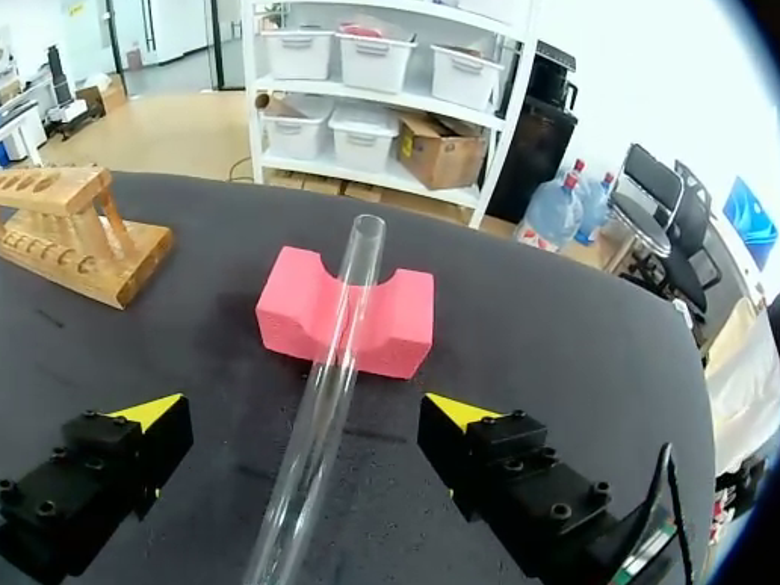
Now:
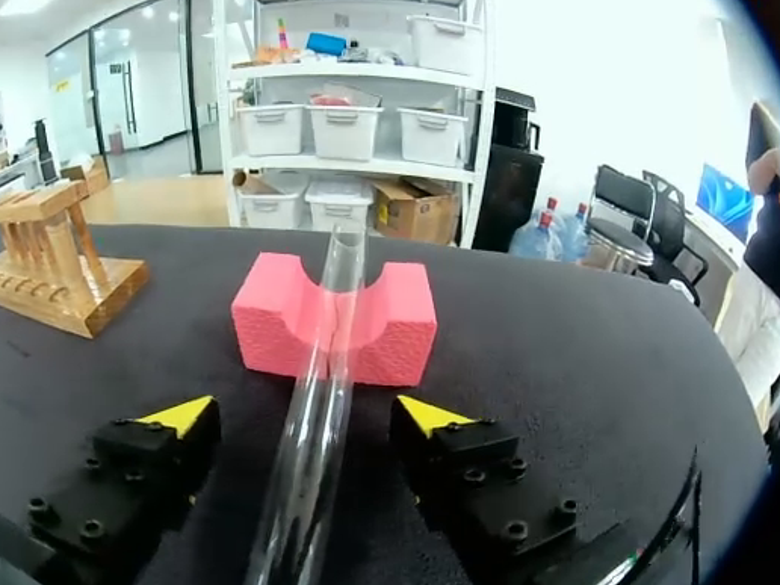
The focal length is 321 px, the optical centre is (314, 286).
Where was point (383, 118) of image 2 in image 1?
[415, 53]
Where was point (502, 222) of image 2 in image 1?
[527, 173]
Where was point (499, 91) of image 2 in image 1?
[540, 44]
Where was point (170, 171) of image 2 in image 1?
[190, 87]
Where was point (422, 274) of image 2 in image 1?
[429, 285]
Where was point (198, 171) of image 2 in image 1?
[220, 87]
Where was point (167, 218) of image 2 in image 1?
[185, 135]
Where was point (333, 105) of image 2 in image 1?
[364, 35]
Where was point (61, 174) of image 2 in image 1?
[76, 95]
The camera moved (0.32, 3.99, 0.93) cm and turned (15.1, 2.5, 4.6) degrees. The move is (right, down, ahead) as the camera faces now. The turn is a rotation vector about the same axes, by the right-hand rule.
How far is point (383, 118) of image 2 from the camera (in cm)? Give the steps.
Same point in image 1: (415, 53)
Lens distortion: too large to triangulate
Depth ≈ 152.1 cm
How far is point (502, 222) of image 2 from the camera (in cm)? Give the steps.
Same point in image 1: (527, 173)
Lens distortion: too large to triangulate
Depth ≈ 140.0 cm
